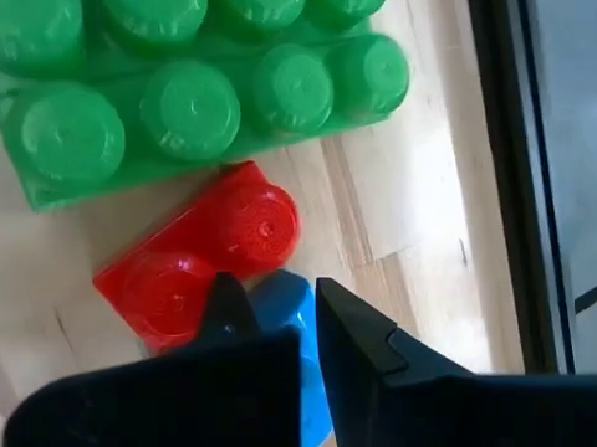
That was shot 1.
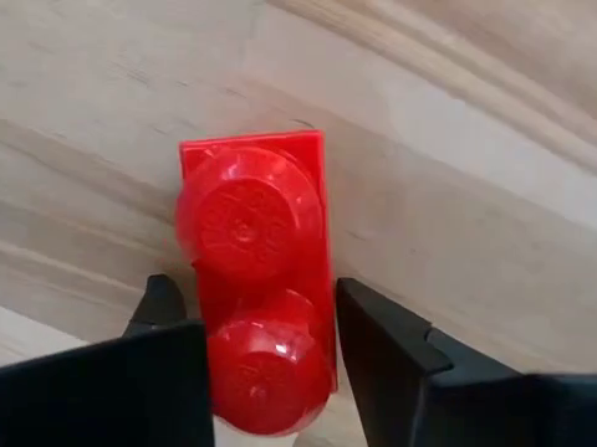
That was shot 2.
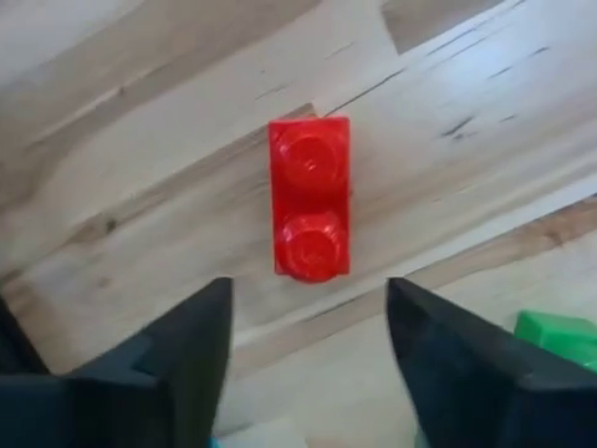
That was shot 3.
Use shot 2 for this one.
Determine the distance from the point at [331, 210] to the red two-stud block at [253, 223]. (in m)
approx. 0.033 meters
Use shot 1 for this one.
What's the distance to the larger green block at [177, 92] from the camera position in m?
approx. 0.104 meters
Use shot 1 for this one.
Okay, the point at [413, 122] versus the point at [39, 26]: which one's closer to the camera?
the point at [39, 26]
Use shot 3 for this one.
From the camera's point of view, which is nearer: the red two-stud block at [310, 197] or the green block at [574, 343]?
the red two-stud block
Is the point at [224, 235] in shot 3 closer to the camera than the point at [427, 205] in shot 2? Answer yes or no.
no
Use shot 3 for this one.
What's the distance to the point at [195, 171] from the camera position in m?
approx. 0.180 meters
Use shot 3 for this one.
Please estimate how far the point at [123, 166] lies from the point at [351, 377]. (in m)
approx. 0.149 meters
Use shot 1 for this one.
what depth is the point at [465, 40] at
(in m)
approx. 0.197 meters
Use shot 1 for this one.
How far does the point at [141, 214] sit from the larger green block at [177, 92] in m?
approx. 0.051 meters
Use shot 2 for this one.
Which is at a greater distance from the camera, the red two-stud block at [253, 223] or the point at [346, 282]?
the point at [346, 282]
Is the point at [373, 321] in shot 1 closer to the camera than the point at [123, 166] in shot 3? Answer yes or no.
yes
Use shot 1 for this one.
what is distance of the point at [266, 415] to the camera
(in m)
approx. 0.056 meters
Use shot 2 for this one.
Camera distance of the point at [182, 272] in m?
approx. 0.107 meters
